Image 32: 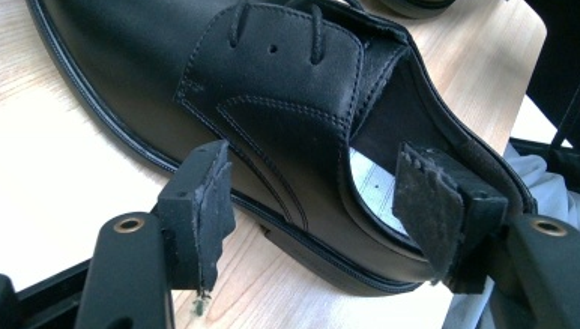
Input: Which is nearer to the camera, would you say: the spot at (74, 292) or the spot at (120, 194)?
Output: The spot at (74, 292).
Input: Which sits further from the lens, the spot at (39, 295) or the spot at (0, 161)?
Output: The spot at (0, 161).
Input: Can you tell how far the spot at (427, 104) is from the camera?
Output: 160 millimeters.
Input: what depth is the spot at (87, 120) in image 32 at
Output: 169 millimeters.
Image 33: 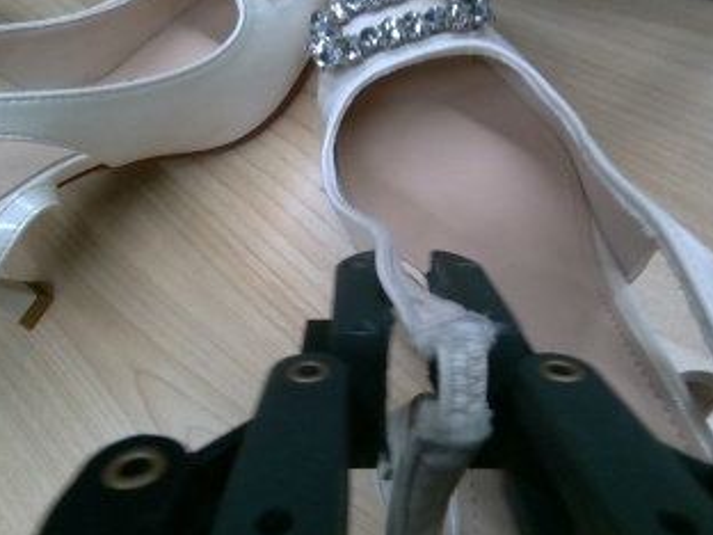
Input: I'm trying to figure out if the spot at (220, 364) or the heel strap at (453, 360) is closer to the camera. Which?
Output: The heel strap at (453, 360).
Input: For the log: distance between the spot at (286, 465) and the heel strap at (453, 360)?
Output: 34 millimeters.
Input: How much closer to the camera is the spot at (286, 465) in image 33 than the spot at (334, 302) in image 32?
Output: 140 millimeters.
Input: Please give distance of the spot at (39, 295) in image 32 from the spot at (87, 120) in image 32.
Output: 133 millimeters.
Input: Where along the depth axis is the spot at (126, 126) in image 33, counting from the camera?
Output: 160 millimeters.
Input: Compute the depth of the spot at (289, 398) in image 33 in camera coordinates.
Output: 65 millimeters.
